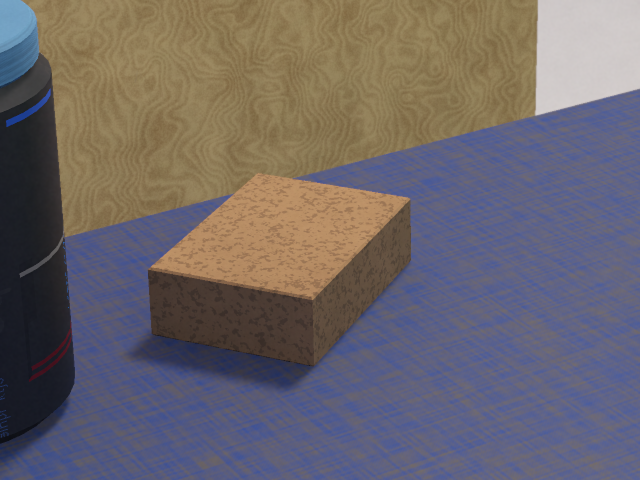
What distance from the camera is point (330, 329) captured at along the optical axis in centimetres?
82.0

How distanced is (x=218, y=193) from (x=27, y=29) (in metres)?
0.53

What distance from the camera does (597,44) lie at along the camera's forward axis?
9.507 ft

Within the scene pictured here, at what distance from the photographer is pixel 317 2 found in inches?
49.06

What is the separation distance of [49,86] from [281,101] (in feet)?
1.71

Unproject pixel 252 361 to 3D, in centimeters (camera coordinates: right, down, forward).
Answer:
(-2.5, 4.4, 81.7)

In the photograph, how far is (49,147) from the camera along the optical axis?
744 millimetres

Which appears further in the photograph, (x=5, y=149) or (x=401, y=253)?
(x=401, y=253)

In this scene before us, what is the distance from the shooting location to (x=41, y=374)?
764 mm

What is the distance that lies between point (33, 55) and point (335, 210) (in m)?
0.17

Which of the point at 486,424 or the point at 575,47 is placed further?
the point at 575,47

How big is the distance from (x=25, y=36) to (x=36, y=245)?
7.1cm

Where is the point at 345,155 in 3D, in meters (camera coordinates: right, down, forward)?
(0.015, -0.049, 1.296)

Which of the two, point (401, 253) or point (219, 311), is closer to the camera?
point (219, 311)

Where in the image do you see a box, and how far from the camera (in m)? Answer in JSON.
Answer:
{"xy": [281, 268], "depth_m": 0.821}

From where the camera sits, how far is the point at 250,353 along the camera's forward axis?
2.693 ft

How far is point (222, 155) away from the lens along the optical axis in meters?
1.25

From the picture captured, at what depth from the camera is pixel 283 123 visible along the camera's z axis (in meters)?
1.26
